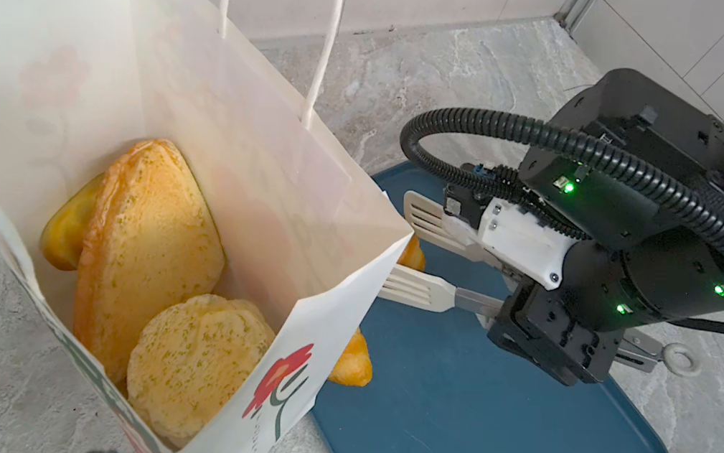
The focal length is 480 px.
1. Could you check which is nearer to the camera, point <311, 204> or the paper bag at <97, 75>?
point <311, 204>
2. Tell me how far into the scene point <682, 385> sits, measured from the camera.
518 millimeters
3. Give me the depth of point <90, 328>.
291 millimeters
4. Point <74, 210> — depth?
328 millimeters
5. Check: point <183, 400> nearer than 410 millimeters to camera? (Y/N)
Y
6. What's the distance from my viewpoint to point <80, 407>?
359 millimeters
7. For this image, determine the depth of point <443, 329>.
465 millimeters
